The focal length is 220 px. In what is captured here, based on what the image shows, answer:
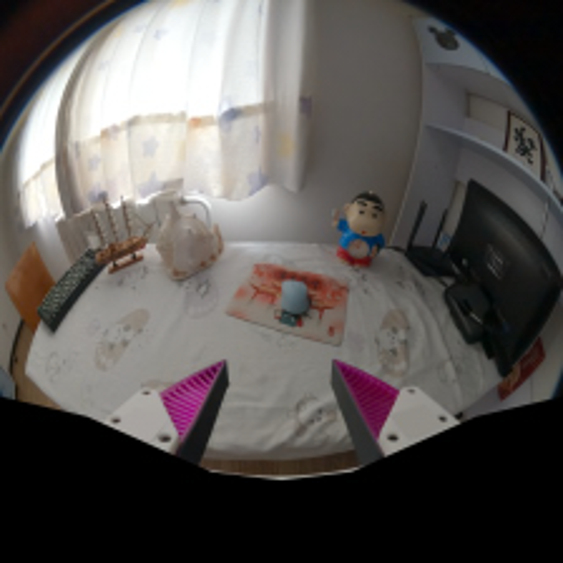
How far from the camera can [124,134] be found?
0.503 metres

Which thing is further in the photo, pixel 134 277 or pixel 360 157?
pixel 360 157

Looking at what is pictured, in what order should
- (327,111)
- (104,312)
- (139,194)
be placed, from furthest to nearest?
1. (139,194)
2. (327,111)
3. (104,312)

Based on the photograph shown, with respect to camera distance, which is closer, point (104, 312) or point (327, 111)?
point (104, 312)

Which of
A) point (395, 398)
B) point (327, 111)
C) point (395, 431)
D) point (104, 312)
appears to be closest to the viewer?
point (395, 431)

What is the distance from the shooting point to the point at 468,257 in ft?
1.659

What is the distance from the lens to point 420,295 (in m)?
0.567

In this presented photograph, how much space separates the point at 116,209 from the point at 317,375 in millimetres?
900

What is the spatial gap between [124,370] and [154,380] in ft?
0.254

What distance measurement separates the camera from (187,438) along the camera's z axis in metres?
0.064

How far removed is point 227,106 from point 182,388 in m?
0.690

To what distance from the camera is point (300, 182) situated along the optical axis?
28.08 inches

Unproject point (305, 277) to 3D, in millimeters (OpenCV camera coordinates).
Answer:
(63, -8, 584)

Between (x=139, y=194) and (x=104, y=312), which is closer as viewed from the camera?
(x=104, y=312)

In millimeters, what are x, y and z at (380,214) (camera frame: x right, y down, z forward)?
(260, -173, 520)

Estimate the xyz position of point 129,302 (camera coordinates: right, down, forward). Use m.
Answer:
(-0.386, 0.056, 0.457)

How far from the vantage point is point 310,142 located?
2.185 feet

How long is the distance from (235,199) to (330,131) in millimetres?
424

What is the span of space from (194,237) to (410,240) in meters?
0.711

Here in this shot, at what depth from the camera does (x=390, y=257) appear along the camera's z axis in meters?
0.702

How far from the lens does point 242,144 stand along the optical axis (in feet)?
1.853

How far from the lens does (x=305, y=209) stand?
852mm

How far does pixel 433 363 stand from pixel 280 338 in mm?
373
